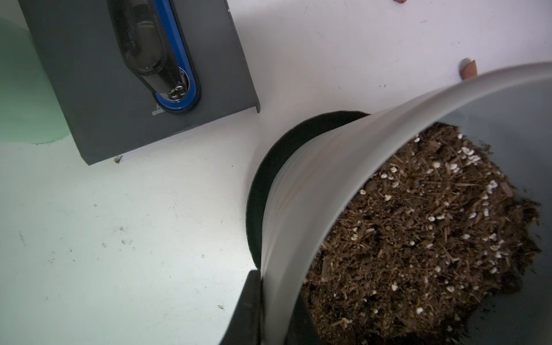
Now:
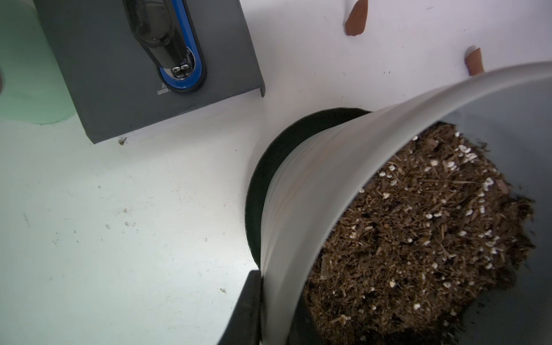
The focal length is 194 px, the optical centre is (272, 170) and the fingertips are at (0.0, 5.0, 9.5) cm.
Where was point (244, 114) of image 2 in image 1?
[241, 129]
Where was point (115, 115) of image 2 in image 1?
[110, 137]
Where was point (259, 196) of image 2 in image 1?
[259, 204]
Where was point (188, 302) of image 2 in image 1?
[186, 320]
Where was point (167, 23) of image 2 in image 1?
[159, 49]
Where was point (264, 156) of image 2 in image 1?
[263, 163]
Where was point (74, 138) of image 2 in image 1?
[69, 158]
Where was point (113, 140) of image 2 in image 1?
[108, 160]
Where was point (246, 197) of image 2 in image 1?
[245, 211]
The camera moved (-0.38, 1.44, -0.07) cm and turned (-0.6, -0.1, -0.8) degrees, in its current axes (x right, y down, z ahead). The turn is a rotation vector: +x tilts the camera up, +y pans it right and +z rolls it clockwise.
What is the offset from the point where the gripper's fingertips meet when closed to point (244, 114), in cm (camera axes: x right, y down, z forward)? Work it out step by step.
Match in image 1: (241, 129)
Lens distortion: small
With the camera's turn undone = (241, 129) rotated by (0.6, 0.1, 0.8) degrees = (242, 126)
Shift in y = 126 - 114 = 12 px
Pixels from centre = 126 - 170 = -44 px
Depth = (focal length * move down - pixels from centre * move ahead) / shift = (194 * 1.44 - (-44) * (-0.07)) / 12 = (279.36 - 3.08) / 12 = 276.28 / 12 = 23.0 cm
Right of the camera: about -3.3 cm
Down from the camera: about -6.2 cm
From the fingertips = (right, down, depth) - fingertips = (-3.3, -6.2, 23.0) - (0.0, 5.0, 9.5) = (-3.3, -11.2, 13.5) cm
Would closing now pinch that exact spot? no
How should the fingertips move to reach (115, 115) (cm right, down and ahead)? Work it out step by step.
Match in image 1: (110, 137)
Lens distortion: small, but non-square pixels can throw off triangulation
Depth by eye: about 17.6 cm
Right of the camera: about -14.3 cm
Down from the camera: about -4.6 cm
From the fingertips = (right, down, depth) - fingertips = (-14.3, -4.6, 17.6) - (0.0, 5.0, 9.5) = (-14.3, -9.6, 8.1) cm
Would closing now pinch that exact spot? no
